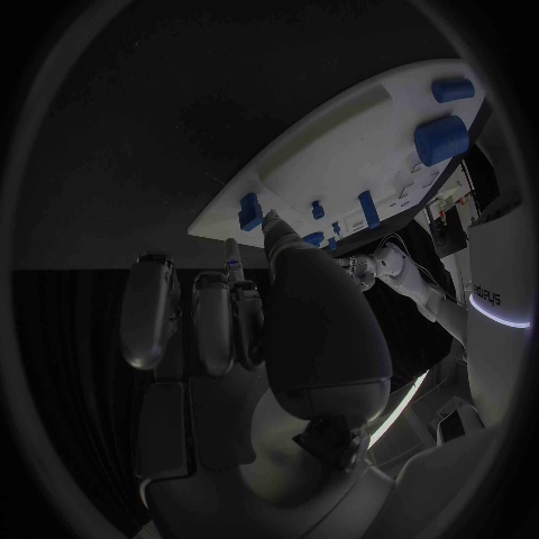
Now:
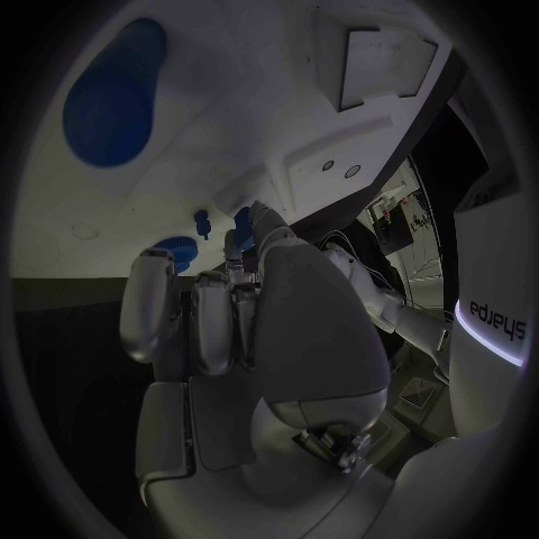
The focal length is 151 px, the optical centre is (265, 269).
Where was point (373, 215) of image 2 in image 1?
[429, 214]
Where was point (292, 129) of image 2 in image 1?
[381, 196]
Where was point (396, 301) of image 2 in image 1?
[439, 294]
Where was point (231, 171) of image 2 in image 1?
[356, 209]
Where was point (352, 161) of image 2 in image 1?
[404, 201]
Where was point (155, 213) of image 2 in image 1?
[323, 222]
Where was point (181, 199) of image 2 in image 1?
[335, 218]
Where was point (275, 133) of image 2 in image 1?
[375, 198]
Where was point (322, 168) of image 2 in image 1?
[390, 206]
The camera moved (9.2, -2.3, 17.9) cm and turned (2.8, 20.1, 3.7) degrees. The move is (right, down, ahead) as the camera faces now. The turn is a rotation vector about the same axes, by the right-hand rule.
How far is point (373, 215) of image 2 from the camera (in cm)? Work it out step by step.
Same point in image 1: (429, 214)
Lens distortion: too large to triangulate
Depth: about 126.6 cm
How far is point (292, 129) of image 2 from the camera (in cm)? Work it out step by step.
Same point in image 1: (381, 196)
Lens distortion: too large to triangulate
Depth: about 8.6 cm
